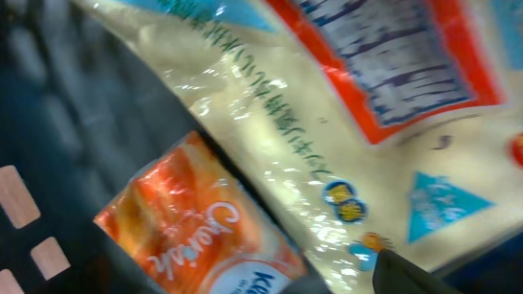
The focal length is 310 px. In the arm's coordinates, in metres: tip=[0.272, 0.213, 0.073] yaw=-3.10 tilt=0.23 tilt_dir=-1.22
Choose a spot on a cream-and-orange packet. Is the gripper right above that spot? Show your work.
Cream-and-orange packet: pixel (185, 221)
Going straight down, the gripper lands at: (245, 224)
Gap right in the picture ~ -0.025 m
Gap up in the picture ~ 0.000 m
Picture right, in the arm's axes = (cos(yaw), sin(yaw)) = (cos(-3.10), sin(-3.10)) = (-0.999, -0.042)
Picture up, in the arm's axes = (-sin(yaw), cos(yaw)) = (0.042, -0.999)
Move = gap right * picture right + gap up * picture up = -0.025 * (-0.999, -0.042) + 0.000 * (0.042, -0.999) = (0.025, 0.001) m
New position = tip + move = (0.272, 0.213) + (0.025, 0.001) = (0.297, 0.214) m
Distance to move = sqrt(0.025**2 + 0.001**2) = 0.025 m
Lined up (within 0.02 m)? 0.025 >= 0.02, so no
